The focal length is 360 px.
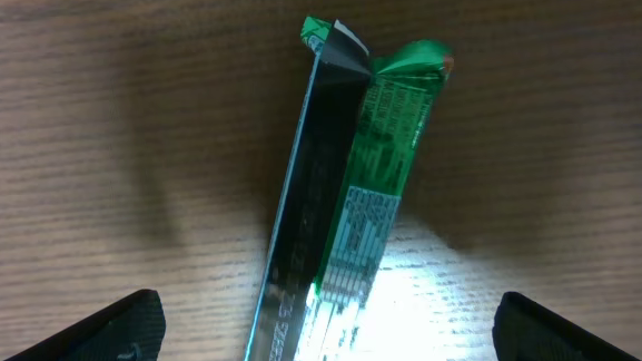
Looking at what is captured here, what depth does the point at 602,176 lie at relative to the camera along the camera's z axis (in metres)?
0.105

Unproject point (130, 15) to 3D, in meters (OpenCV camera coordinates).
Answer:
(-0.053, -0.046, 0.101)

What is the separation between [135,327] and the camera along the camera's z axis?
0.275 feet

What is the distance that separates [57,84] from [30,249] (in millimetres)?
56

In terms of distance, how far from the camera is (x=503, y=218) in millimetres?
110

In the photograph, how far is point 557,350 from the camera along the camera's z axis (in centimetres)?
6.9

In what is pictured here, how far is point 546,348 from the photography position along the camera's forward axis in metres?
0.072

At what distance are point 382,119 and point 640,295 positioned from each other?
0.106 metres

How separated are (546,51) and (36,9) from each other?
14.4 centimetres

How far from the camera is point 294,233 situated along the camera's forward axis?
3.73 inches

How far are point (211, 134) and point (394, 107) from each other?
0.179 feet

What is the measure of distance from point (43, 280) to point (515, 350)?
5.75 inches

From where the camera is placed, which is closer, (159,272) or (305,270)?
(305,270)

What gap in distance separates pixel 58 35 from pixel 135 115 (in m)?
0.030

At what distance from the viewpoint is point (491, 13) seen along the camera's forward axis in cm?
9.7

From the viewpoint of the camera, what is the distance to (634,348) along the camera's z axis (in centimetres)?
11.8

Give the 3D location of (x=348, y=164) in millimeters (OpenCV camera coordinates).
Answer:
(7, -4, 90)

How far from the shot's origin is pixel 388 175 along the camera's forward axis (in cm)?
9.0

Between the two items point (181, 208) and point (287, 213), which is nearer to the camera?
point (287, 213)

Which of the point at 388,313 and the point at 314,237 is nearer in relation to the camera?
the point at 314,237

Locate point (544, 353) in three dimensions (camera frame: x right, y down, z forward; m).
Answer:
(0.046, 0.036, 0.073)
